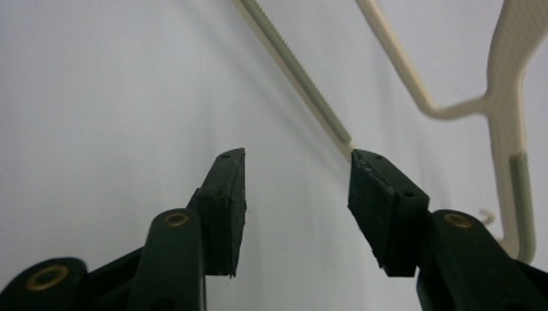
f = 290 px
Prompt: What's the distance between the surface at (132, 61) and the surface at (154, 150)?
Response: around 5.0cm

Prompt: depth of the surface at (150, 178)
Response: around 15.2cm

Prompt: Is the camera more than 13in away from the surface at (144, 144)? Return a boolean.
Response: false

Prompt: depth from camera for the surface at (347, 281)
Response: around 18.7cm

